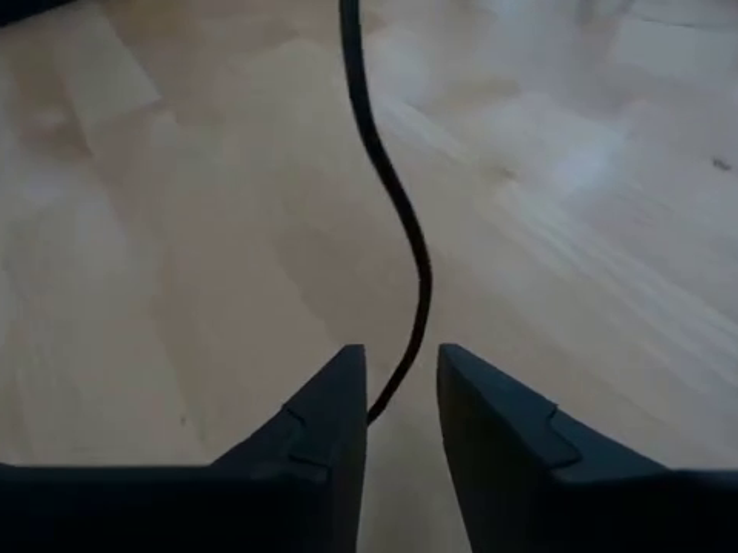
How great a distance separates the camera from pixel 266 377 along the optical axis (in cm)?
13.6

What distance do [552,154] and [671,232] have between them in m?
0.050

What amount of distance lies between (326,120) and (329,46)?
7.4 cm

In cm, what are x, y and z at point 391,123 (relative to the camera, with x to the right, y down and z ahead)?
(0.9, -6.4, 21.0)

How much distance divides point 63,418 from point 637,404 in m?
0.149

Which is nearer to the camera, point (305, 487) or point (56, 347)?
point (305, 487)

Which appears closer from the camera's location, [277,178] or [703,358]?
[703,358]

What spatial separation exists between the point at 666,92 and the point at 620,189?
64mm

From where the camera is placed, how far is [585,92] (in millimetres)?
206

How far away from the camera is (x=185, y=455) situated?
0.407ft

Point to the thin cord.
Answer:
(417, 246)

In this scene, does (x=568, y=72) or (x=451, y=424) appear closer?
(x=451, y=424)

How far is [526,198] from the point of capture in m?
0.169

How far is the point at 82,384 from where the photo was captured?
0.142 meters

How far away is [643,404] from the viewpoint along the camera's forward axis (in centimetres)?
11.8

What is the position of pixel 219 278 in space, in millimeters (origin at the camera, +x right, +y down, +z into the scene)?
(-49, 1, 164)

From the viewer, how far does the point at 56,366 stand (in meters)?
0.148

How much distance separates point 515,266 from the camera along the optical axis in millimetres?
150
